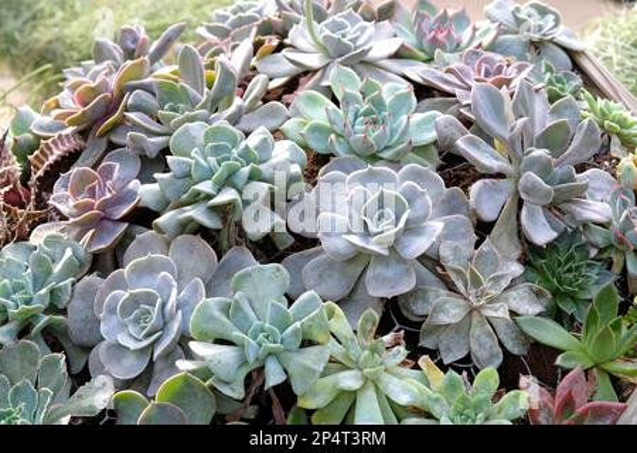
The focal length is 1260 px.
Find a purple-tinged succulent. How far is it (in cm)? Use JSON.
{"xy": [473, 74], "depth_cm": 110.0}
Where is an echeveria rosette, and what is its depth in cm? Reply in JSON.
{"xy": [374, 231], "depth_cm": 95.8}
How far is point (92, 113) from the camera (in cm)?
109.2
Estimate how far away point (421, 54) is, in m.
1.169
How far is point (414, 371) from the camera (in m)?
0.952
